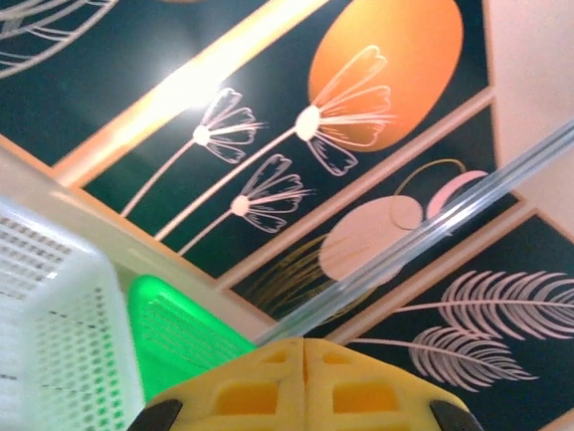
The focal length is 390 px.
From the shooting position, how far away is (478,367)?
2.388ft

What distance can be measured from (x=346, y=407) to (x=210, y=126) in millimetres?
496

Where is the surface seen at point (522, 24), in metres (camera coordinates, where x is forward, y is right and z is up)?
(0.625, 0.383, 0.310)

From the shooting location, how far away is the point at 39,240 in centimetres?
42.0

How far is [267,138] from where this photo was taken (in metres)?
0.58

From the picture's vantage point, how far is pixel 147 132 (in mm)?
501

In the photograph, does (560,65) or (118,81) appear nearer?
(118,81)

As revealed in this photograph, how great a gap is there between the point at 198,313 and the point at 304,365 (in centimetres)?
58.4

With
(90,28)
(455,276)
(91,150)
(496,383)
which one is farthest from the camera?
(455,276)

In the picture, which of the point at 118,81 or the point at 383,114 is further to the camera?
the point at 383,114

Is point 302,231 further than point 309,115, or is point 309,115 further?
point 302,231

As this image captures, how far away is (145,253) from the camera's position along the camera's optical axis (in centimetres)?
62.4

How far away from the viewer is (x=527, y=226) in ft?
2.67

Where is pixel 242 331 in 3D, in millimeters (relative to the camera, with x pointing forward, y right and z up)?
(892, -101, -263)

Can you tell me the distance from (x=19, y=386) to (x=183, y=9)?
423mm

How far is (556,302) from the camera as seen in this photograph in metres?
0.72

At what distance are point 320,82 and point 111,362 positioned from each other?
432 mm

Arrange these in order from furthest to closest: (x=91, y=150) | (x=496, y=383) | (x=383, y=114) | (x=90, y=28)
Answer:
1. (x=496, y=383)
2. (x=383, y=114)
3. (x=91, y=150)
4. (x=90, y=28)

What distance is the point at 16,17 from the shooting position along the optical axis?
0.38 metres

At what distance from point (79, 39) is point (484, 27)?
568mm

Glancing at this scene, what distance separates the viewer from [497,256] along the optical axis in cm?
81.2

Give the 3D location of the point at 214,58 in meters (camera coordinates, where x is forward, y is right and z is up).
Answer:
(0.473, -0.087, 0.189)

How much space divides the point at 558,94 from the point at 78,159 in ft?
2.88
